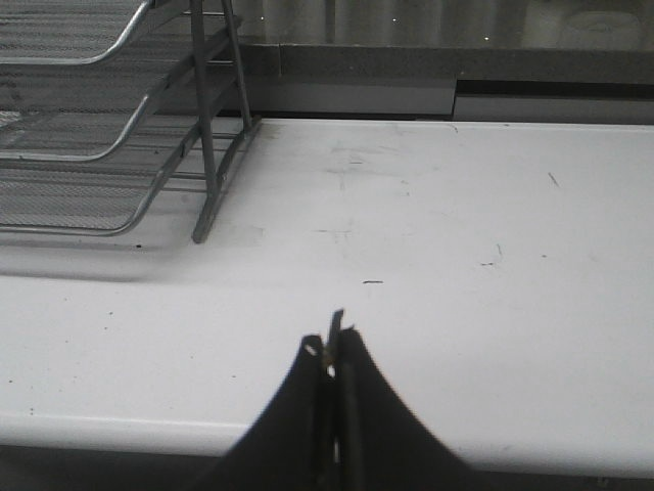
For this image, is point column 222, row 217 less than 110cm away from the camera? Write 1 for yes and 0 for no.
1
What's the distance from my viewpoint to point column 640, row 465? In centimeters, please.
26.8cm.
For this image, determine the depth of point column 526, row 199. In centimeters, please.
49.7cm.
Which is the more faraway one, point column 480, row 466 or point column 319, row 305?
Point column 319, row 305.
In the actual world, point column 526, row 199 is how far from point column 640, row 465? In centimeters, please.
27.9cm.
